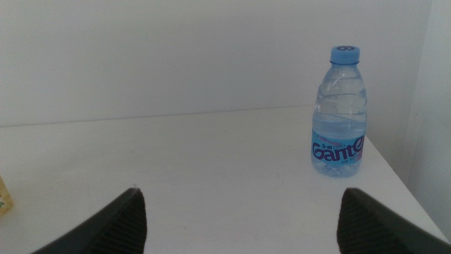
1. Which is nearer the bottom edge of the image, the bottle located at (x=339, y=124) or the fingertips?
The fingertips.
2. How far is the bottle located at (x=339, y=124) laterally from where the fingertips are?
0.13 m right.
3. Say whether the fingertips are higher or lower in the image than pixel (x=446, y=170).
Lower.
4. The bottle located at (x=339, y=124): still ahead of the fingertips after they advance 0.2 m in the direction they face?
Yes.
